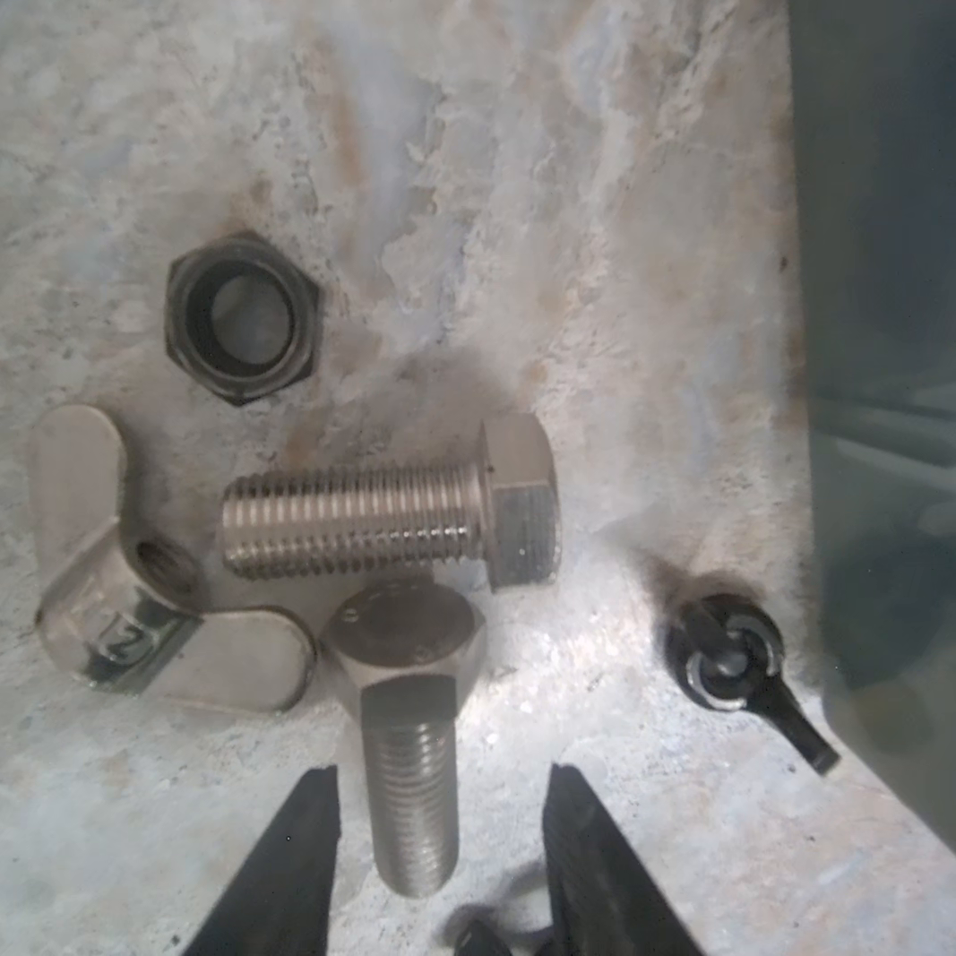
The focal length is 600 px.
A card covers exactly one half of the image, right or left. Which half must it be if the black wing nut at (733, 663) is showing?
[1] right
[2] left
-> [2] left
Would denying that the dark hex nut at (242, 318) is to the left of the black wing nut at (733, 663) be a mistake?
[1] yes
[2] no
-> [1] yes
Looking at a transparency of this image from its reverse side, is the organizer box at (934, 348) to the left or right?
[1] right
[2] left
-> [2] left
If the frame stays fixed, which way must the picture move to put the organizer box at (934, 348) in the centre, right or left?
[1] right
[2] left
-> [2] left
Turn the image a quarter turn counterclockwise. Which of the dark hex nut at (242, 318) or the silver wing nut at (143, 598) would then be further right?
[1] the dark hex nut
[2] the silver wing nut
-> [2] the silver wing nut
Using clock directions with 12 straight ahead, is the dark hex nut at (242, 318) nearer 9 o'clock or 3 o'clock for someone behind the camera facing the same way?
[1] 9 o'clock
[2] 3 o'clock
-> [1] 9 o'clock
